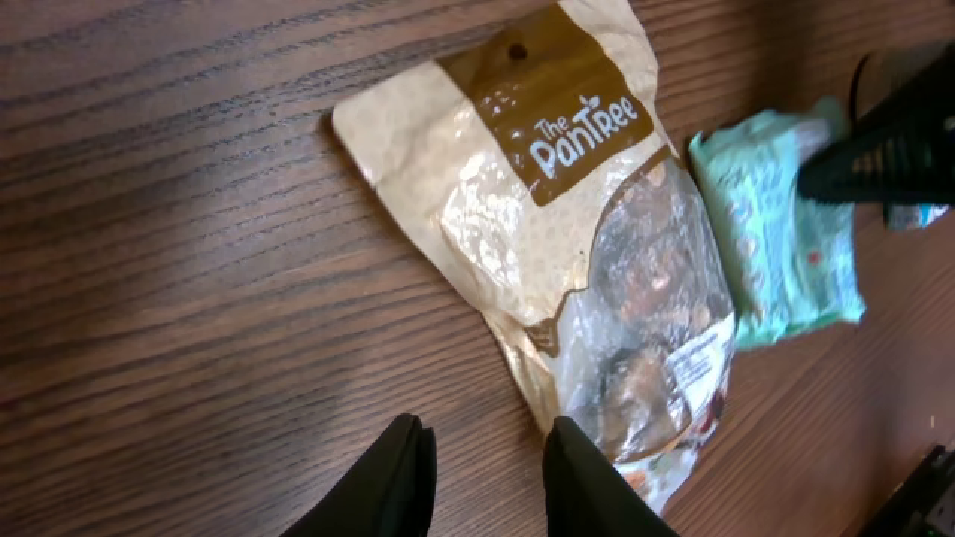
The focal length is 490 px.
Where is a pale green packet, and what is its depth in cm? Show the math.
Location: (784, 233)
Endpoints: (761, 114), (813, 329)
Apparent size = sqrt((813 - 761)^2 + (329 - 114)^2) = 221 px
True size ≈ 12.1 cm
Distance from the camera = focal length * true size / apparent size = 490 * 12.1 / 221 = 26.8 cm
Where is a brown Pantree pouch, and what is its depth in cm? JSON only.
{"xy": [509, 143], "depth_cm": 17.1}
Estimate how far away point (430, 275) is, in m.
0.19
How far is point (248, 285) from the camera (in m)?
0.15
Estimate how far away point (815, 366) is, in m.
0.36
